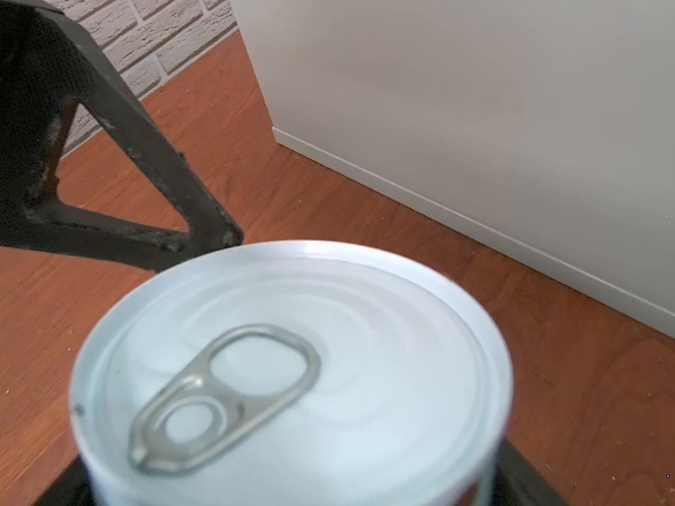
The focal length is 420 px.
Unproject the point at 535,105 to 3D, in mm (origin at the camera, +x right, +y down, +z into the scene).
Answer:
(102, -73, 225)

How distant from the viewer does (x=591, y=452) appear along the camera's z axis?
0.253 m

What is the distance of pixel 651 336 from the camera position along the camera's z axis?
0.920 ft

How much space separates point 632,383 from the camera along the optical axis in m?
0.268

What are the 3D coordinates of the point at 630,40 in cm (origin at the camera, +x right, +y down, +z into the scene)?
(11.9, -8.3, 17.7)

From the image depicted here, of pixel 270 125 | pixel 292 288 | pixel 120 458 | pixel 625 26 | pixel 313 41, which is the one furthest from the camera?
pixel 270 125

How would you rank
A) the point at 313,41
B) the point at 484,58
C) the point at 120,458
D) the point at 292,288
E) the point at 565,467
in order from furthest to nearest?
the point at 313,41 > the point at 565,467 > the point at 484,58 > the point at 292,288 > the point at 120,458

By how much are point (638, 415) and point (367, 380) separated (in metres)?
0.253

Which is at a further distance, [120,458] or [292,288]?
[292,288]

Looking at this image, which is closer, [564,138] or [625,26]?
[625,26]

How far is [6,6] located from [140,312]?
0.077 m

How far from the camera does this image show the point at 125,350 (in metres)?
0.075

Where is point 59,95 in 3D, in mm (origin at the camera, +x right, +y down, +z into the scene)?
(-75, -40, 102)

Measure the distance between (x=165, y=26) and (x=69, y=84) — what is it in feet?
2.152

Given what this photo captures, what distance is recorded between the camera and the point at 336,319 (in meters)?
0.082

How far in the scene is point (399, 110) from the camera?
0.969 ft

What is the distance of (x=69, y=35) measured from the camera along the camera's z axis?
0.323 ft

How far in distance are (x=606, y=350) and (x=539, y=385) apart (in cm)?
4.6

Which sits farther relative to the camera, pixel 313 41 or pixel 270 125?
pixel 270 125

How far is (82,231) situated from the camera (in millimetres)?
115

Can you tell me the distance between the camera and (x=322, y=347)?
0.250 feet

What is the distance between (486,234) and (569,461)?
0.455 ft

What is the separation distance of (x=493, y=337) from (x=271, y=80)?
359mm
